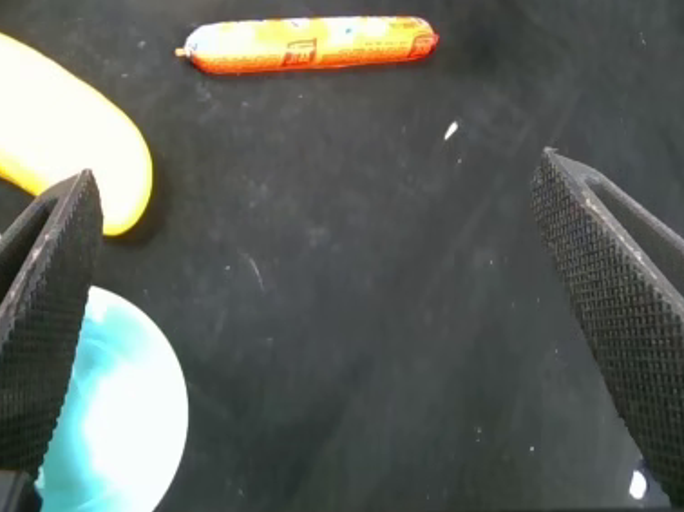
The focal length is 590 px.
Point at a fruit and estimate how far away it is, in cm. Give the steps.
Location: (37, 129)
Edges: (9, 179), (68, 73)
Size in pixels = √((68 - 9)² + (179 - 73)²) = 121 px
Actual size ≈ 5.5 cm
Depth = focal length × actual size / size in pixels = 590 × 5.5 / 121 = 26.8 cm
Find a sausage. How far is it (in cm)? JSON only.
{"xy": [308, 47], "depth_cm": 34.3}
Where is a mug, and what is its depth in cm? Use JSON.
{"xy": [118, 418], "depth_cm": 24.9}
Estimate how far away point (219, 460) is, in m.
0.262
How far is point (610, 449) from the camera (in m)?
0.330
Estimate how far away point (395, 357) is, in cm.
30.7
